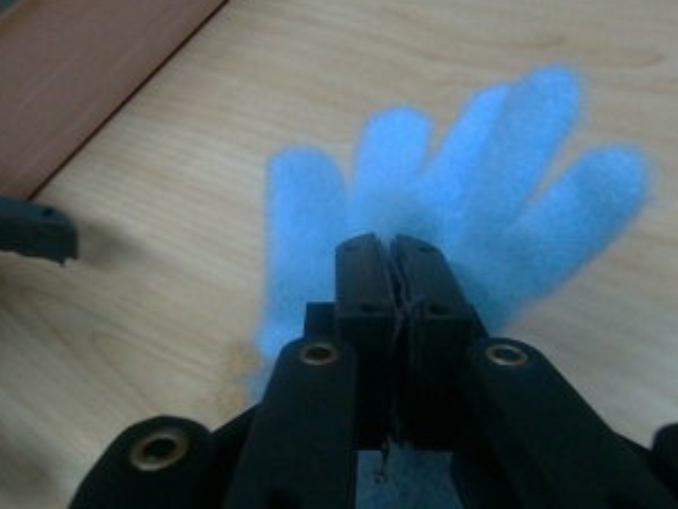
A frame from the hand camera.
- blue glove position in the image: (467, 199)
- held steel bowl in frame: No.
